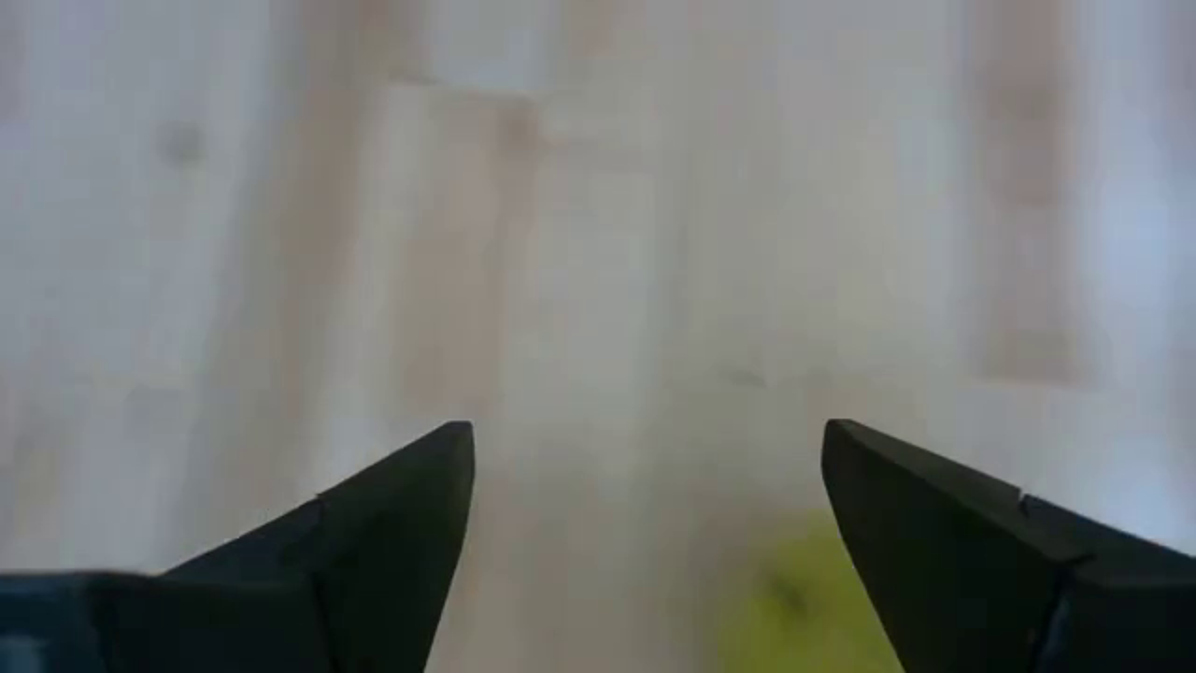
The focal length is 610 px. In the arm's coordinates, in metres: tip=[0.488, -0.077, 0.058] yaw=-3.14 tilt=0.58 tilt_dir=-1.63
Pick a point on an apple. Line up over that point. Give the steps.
Apple: pixel (804, 599)
Spot straight below the gripper: (631, 462)
Error right in the picture: about 0.048 m
Error up in the picture: about -0.037 m
Picture right, in the arm's axes = (cos(yaw), sin(yaw)) = (cos(-3.14), sin(-3.14)) = (-1.000, -0.002)
Picture up, in the arm's axes = (-sin(yaw), cos(yaw)) = (0.002, -1.000)
Move = error right * picture right + error up * picture up = 0.048 * (-1.000, -0.002) + (-0.037) * (0.002, -1.000) = (-0.048, 0.037) m
Target = tip + move = (0.488, -0.077) + (-0.048, 0.037) = (0.440, -0.040) m
Length of the move = sqrt((-0.048)^2 + 0.037^2) = 0.061 m
Lined up already (within 0.02 m)? 0.061 >= 0.02, so no
